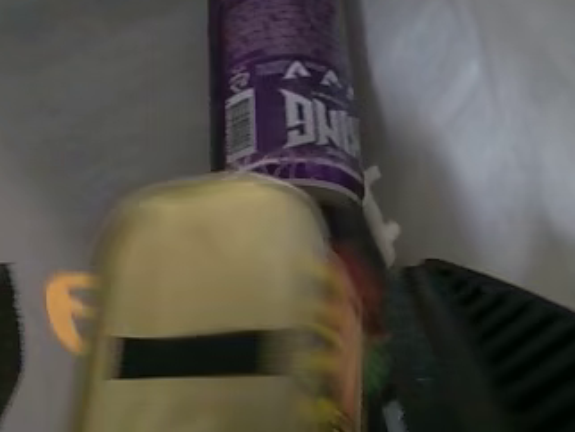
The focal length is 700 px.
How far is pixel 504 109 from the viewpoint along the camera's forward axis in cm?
28.6

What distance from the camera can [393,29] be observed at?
314 millimetres

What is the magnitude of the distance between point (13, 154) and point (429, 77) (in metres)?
0.185

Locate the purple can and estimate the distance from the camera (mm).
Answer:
[288, 24], 257 mm

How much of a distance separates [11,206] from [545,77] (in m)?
0.230

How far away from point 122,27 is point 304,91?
0.138m

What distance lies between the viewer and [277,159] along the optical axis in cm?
22.8

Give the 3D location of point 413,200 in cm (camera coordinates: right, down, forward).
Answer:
(4.9, -0.6, 27.7)

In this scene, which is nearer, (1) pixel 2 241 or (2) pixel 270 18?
(2) pixel 270 18

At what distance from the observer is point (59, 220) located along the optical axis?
11.50 inches

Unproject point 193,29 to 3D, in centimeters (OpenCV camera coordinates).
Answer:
(-4.4, -8.8, 33.1)

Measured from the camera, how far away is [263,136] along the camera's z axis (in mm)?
234

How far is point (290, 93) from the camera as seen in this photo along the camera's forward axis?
24.0 centimetres

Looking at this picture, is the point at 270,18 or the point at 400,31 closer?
the point at 270,18

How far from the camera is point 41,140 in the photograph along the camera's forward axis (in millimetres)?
312

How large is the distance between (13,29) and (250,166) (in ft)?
0.614

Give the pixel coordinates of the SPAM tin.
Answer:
[191, 418]

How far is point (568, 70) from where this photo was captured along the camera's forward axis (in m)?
0.288
